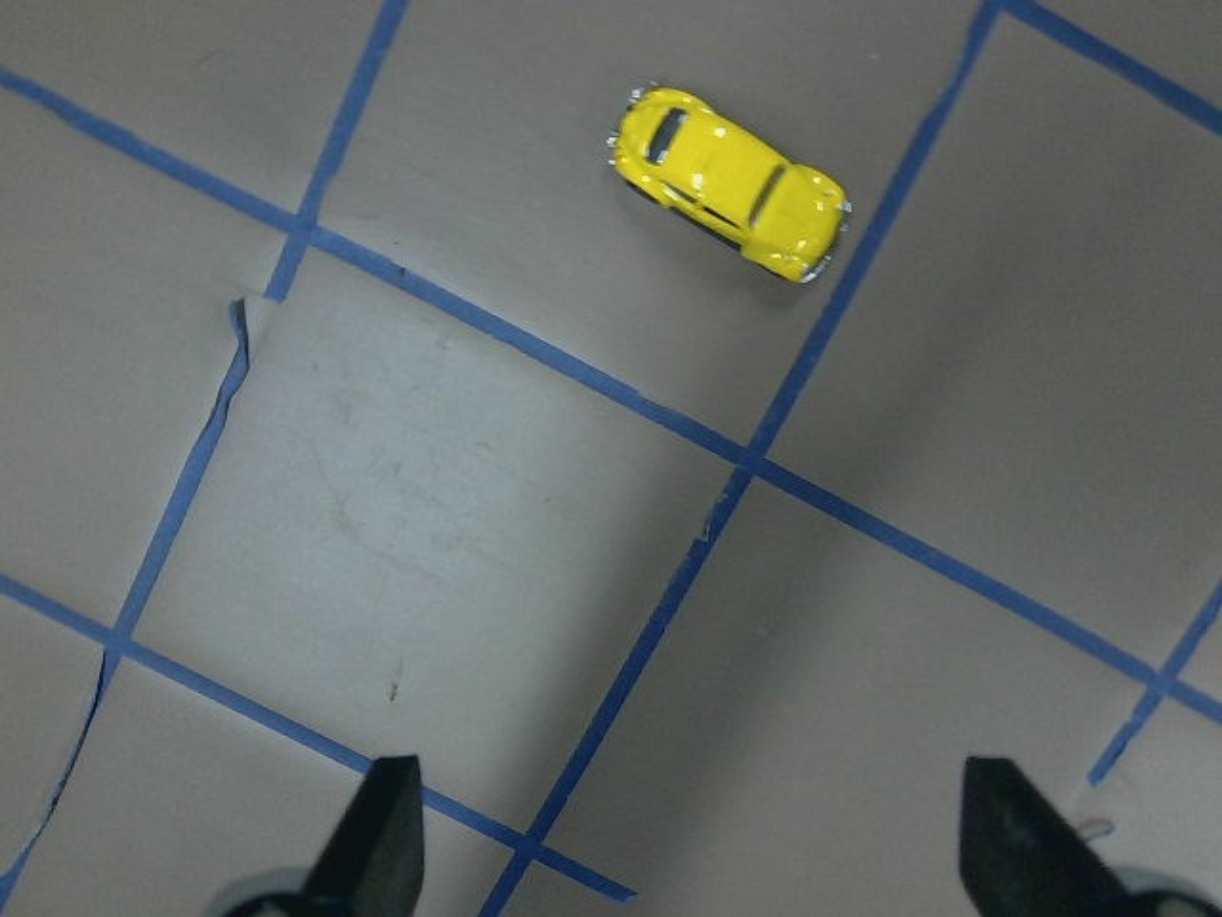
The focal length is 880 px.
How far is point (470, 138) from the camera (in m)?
0.40
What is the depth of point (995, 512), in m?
0.42
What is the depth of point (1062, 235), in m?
0.40
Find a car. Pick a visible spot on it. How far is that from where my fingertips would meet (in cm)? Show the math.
Where the fingertips would meet: pixel (684, 779), depth: about 16.0 cm
Car: pixel (730, 182), depth: about 37.7 cm
Forward = object depth - fingertip depth = 37.7 - 16.0 = 21.7 cm
Right of the fingertips: about 3.6 cm
Down from the fingertips: about -17.6 cm
Distance = sqrt(forward^2 + right^2 + down^2) = sqrt(21.7^2 + 3.6^2 + (-17.6)^2) = 28.2 cm
